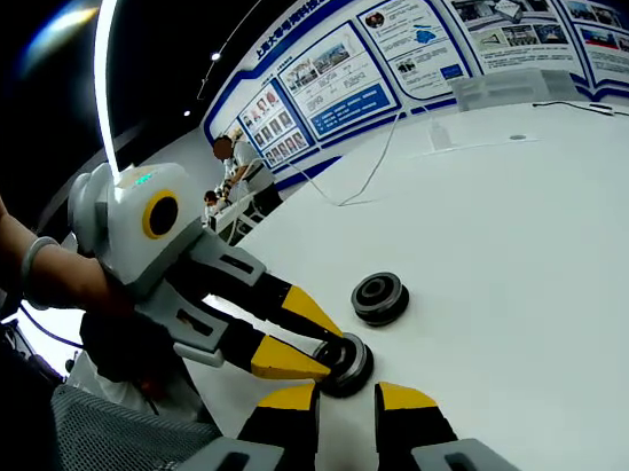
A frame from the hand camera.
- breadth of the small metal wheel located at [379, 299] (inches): 1.6
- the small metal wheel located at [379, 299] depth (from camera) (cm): 17.5
